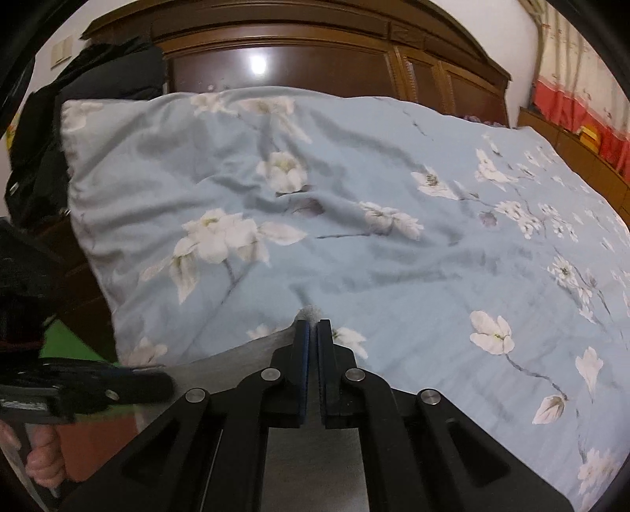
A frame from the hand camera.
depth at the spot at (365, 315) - 0.184 metres
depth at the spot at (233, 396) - 0.064 metres
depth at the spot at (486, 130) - 0.482 metres
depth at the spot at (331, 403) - 0.068 metres
